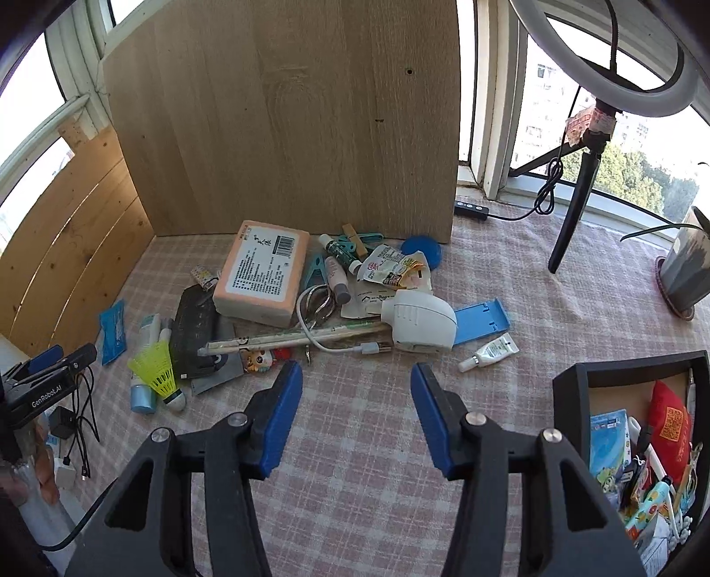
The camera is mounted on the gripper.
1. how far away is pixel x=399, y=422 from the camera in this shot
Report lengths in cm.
22.1
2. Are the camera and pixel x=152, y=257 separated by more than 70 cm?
no
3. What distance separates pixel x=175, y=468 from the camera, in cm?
5.5
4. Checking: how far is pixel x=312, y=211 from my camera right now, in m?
0.329
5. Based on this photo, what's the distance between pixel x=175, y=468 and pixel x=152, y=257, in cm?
48.8
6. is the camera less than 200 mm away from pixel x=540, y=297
no
